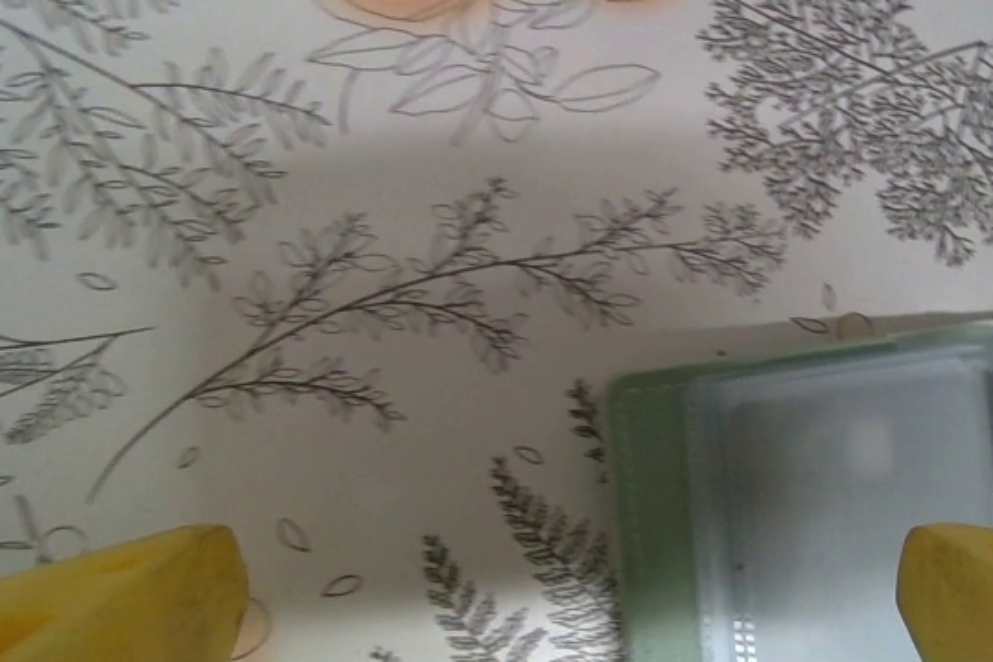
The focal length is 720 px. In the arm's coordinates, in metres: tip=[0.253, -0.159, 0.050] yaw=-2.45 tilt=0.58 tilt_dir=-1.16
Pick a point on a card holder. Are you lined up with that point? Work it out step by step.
Card holder: pixel (654, 587)
Going straight down, the gripper lands at: (560, 500)
Error right in the image ≈ 0.017 m
Error up in the image ≈ -0.015 m
Image right, in the arm's axes = (cos(yaw), sin(yaw)) = (cos(-2.45), sin(-2.45)) = (-0.770, -0.638)
Image up, in the arm's axes = (-sin(yaw), cos(yaw)) = (0.638, -0.770)
Move = error right × image right + error up × image up = 0.017 × (-0.770, -0.638) + (-0.015) × (0.638, -0.770) = (-0.023, 0.001) m
Goal = tip + move = (0.253, -0.159) + (-0.023, 0.001) = (0.230, -0.158) m
Length of the move = √((-0.023)² + 0.001²) = 0.023 m
Lined up (within 0.02 m)? 0.023 ≥ 0.02, so no
